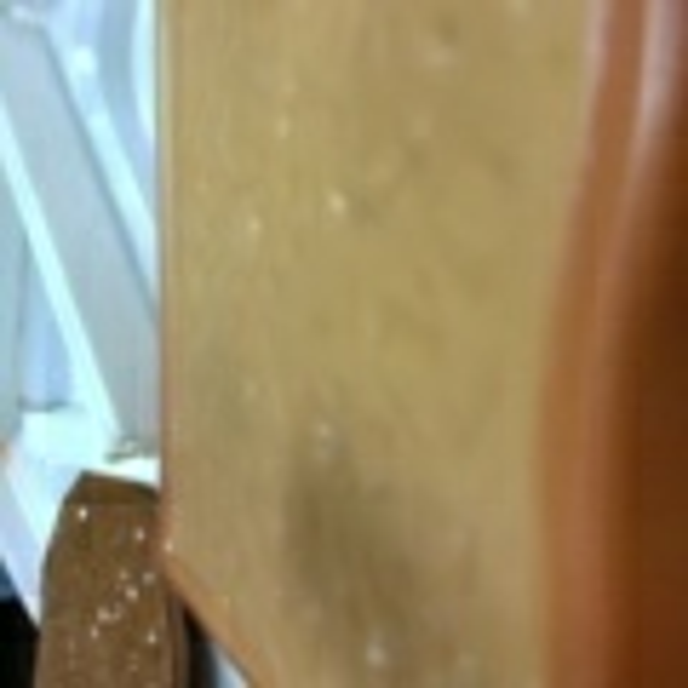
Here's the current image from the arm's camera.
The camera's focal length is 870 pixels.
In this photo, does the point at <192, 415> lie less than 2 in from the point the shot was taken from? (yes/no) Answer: no
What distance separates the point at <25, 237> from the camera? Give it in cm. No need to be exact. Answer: 17 cm
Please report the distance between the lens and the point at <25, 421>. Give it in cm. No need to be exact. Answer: 18 cm
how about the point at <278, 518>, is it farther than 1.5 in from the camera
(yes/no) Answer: yes
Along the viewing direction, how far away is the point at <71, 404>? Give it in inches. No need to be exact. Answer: 7 in
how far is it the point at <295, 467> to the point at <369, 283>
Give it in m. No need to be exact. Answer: 0.02 m
